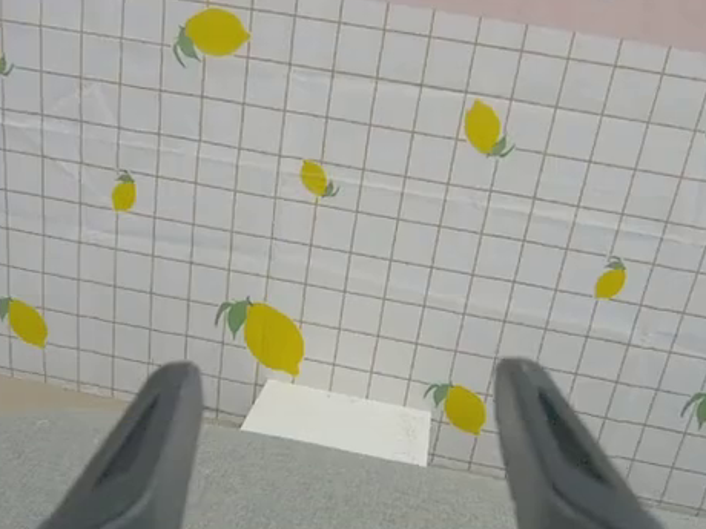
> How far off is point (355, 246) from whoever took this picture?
93.7 centimetres
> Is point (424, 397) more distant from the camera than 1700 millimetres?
no
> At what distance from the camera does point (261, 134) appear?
91.0 centimetres
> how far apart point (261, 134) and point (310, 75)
8.9 centimetres
